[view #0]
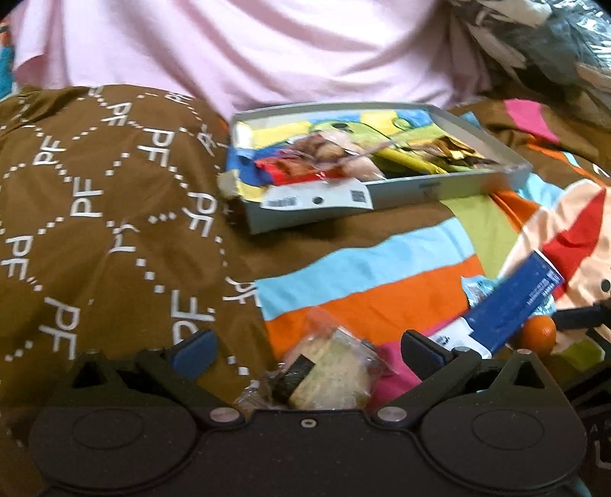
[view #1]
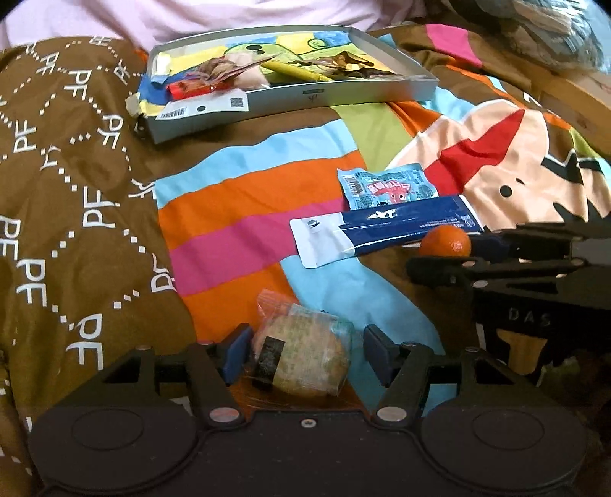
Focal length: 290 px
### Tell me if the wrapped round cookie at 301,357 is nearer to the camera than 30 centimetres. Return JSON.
{"result": true}

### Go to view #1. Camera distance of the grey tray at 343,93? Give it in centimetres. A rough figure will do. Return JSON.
{"result_cm": 27}

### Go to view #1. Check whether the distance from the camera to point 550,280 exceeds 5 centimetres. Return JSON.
{"result": true}

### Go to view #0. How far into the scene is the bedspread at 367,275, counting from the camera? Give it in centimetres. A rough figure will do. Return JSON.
{"result_cm": 21}

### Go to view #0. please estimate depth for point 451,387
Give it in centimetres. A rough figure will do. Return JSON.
{"result_cm": 7}

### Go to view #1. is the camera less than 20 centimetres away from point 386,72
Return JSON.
{"result": false}

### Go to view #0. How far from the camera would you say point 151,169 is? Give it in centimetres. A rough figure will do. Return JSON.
{"result_cm": 19}

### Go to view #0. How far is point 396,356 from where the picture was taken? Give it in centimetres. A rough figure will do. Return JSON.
{"result_cm": 17}

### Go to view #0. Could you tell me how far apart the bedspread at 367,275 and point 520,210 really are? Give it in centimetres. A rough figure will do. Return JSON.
{"result_cm": 23}

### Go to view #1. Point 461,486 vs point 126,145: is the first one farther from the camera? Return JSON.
{"result": false}

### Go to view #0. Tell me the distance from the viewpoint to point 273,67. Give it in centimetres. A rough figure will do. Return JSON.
{"result_cm": 36}

